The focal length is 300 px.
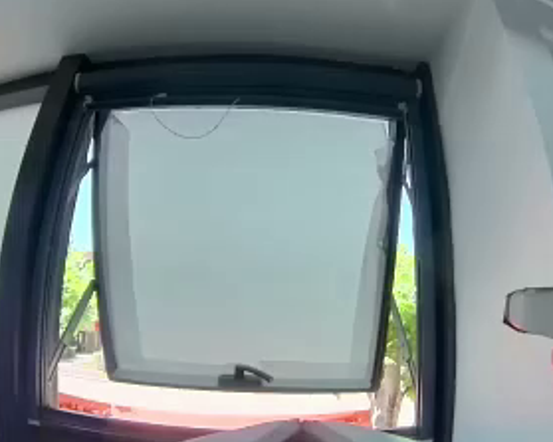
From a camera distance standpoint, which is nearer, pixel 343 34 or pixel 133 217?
pixel 343 34

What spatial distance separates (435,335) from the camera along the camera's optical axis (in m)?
0.504

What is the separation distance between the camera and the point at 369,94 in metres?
0.669

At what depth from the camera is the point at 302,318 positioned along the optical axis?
78.4 cm

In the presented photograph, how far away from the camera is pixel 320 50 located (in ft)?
2.282

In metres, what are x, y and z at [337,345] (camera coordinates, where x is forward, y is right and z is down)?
(0.784, 0.172, 0.352)

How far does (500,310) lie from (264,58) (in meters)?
0.740

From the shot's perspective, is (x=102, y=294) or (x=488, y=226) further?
(x=102, y=294)

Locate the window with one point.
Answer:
[248,256]

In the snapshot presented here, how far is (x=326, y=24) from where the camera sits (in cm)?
62.1

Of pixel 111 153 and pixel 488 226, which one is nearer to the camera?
pixel 488 226

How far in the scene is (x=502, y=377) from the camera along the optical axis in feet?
1.113

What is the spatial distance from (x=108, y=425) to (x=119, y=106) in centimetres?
70.8

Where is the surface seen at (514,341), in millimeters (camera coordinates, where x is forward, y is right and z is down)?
(334, 346, 168)

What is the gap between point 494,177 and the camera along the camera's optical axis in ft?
1.396

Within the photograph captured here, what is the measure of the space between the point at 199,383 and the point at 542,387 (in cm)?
79.6

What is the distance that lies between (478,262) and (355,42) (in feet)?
1.847

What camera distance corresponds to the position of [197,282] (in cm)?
78.9
